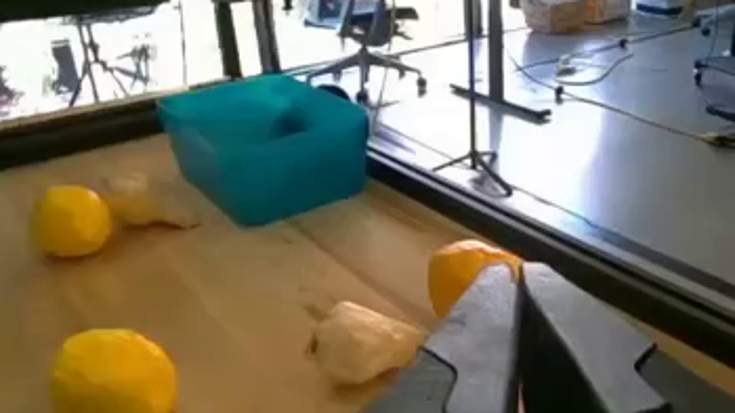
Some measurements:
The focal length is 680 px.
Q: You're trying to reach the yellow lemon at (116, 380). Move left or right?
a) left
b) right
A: a
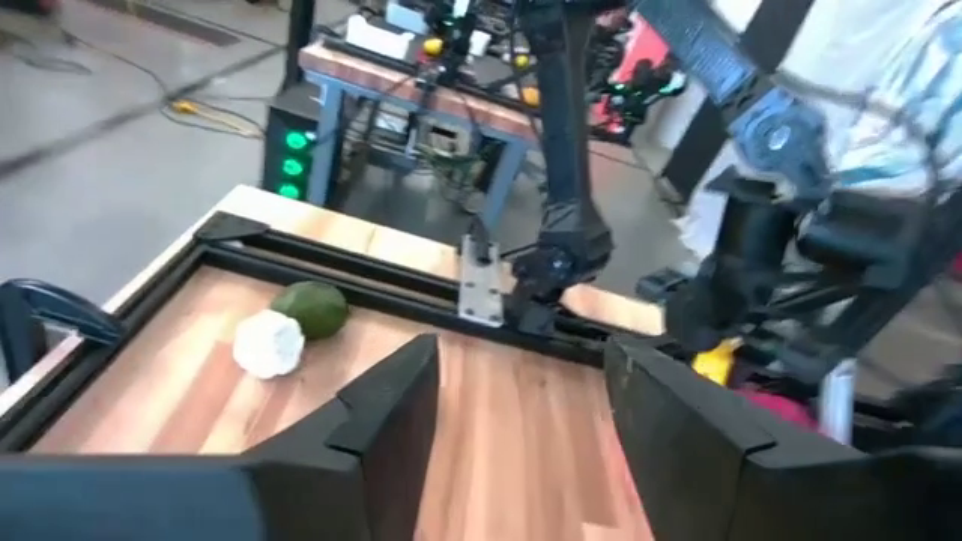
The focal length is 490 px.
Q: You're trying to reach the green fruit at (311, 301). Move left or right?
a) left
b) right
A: a
